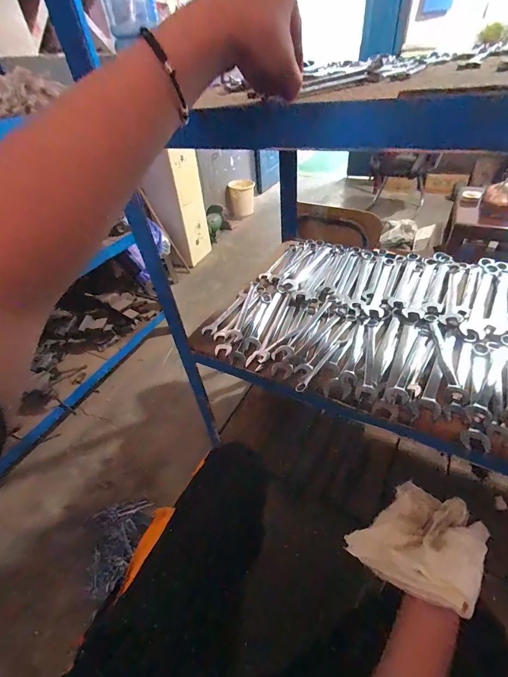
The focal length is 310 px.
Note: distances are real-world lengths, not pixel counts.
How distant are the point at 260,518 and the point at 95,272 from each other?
1.333 meters

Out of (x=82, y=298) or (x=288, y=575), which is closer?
(x=288, y=575)

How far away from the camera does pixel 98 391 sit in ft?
4.927

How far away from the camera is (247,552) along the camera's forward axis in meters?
0.526

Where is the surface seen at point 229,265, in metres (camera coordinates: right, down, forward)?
(-0.182, -0.534, 2.273)

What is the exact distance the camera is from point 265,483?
57.5 centimetres

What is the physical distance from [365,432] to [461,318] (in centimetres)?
34.5

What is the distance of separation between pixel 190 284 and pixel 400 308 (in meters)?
1.767

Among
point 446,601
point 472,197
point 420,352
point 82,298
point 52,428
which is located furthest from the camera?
point 472,197

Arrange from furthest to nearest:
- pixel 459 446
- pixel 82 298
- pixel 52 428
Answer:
pixel 82 298 > pixel 52 428 > pixel 459 446

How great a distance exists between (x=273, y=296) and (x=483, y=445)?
1.743 feet

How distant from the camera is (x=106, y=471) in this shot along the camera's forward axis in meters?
1.153

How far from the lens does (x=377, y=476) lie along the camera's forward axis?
53.4 cm

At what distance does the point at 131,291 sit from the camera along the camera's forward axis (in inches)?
66.62

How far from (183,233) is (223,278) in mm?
435

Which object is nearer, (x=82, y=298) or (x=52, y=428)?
(x=52, y=428)

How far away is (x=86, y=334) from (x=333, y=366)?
124.5 cm

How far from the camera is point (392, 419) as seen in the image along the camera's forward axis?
1.762 ft

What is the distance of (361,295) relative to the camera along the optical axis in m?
0.797

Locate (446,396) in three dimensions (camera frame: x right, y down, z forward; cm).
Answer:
(33.6, 10.1, 54.0)

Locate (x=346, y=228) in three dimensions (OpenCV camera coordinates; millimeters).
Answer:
(318, -380, 1066)

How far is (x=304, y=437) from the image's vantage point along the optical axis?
587 mm

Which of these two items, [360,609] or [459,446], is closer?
[360,609]
